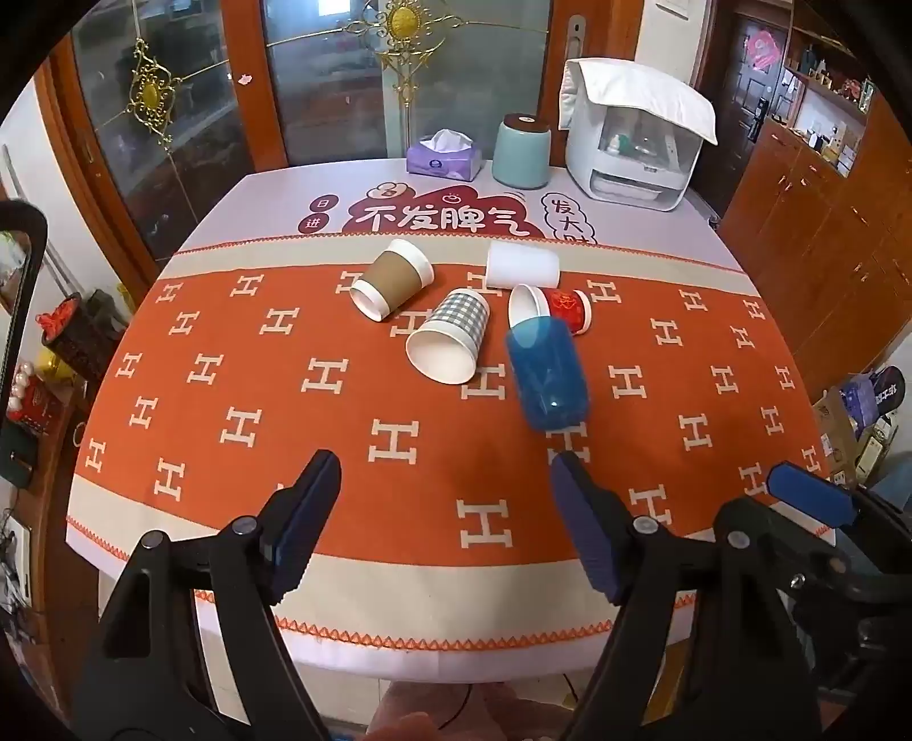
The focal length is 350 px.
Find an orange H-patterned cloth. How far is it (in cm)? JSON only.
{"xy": [248, 361], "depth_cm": 38.9}
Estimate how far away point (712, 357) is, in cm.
40.7
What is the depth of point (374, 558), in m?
0.27
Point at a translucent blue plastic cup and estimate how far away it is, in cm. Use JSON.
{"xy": [549, 377], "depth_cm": 32.9}
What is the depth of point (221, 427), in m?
0.34
